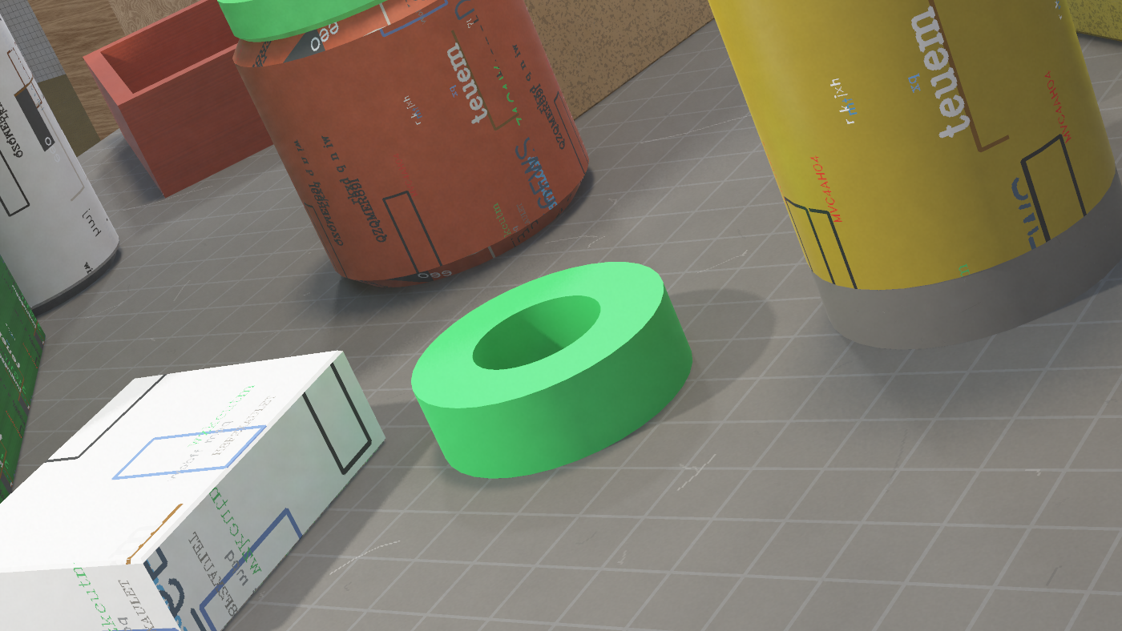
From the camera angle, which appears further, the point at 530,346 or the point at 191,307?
the point at 191,307

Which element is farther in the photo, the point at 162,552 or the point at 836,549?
the point at 162,552

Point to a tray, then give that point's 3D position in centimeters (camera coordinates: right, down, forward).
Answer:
(185, 105), at (-14.3, -8.0, 74.6)

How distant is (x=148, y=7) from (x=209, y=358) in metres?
2.45

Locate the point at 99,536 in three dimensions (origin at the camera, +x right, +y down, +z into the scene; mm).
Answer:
(-100, 48, 425)

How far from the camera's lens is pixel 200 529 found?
422mm

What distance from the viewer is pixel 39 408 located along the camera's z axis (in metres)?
0.60

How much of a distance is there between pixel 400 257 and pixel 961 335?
19.5 cm

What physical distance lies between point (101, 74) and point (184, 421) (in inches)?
14.68

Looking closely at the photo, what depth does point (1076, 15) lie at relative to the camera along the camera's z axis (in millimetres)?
531

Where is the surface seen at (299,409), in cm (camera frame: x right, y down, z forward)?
(-6.0, 2.2, 45.3)

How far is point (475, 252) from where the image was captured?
1.810ft

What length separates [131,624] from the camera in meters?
0.42

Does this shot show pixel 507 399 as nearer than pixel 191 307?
Yes

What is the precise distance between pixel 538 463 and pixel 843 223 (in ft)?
0.28

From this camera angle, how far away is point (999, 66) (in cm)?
38.8

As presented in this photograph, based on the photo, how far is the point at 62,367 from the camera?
0.62 meters

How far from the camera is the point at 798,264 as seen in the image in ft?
1.56
